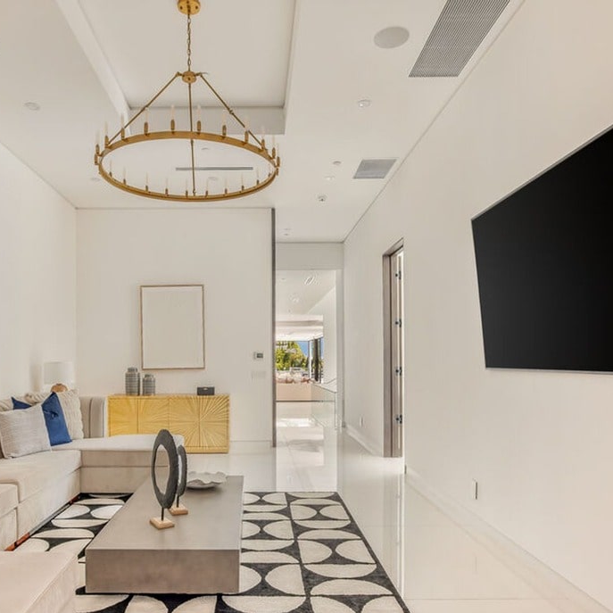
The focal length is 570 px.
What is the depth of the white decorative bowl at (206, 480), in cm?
384.4
